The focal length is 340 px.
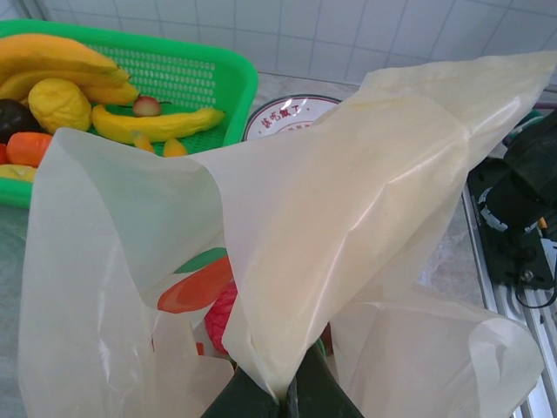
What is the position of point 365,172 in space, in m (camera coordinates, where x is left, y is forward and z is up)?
(-0.026, 0.101, 0.011)

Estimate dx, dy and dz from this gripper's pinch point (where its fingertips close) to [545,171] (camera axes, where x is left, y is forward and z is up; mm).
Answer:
(-260, 234, 71)

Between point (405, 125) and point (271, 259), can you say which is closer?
point (271, 259)

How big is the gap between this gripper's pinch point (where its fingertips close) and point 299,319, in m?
0.02

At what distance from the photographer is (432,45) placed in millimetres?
585

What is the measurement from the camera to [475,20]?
544mm

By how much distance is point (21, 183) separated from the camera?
0.30 meters

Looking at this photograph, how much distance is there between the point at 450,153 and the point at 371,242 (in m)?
0.04

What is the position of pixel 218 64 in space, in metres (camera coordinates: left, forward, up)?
(0.076, 0.442, 0.190)

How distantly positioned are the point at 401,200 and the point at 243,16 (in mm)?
593

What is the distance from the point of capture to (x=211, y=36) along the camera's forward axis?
62.0cm

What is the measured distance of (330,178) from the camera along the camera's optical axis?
10.2cm

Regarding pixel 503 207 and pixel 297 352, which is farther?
pixel 503 207

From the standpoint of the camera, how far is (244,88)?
41.4 centimetres

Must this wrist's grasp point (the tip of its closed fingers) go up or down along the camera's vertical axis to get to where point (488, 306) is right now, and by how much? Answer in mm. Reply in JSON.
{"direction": "down", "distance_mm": 72}

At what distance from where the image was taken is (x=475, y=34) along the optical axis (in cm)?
56.2

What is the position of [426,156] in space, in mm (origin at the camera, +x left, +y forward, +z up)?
(-45, 102, 16)

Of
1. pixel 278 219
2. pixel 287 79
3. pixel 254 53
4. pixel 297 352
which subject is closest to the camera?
pixel 297 352

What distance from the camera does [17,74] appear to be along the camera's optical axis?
1.379 ft

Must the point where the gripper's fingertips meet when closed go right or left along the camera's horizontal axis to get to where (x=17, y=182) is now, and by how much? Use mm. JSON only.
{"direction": "left", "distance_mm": 236}

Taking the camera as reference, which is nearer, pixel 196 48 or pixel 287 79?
pixel 196 48

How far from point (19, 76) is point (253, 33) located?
36.6 cm

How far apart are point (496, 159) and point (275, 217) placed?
50.8 cm

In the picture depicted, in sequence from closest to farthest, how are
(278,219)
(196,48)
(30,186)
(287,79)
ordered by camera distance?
(278,219), (30,186), (196,48), (287,79)

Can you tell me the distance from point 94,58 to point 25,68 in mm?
99

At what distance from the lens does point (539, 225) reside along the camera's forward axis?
0.43m

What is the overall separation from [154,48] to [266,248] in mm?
444
